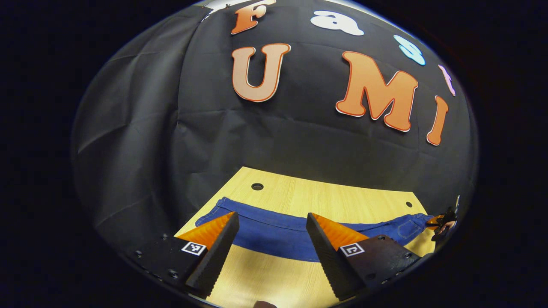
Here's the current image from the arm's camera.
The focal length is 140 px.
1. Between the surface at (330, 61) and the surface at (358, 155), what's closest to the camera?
The surface at (330, 61).
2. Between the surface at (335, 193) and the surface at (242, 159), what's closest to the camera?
The surface at (335, 193).
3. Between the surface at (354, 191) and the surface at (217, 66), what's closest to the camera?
The surface at (217, 66).
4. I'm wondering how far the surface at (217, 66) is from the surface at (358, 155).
Roughly 81.6 cm.
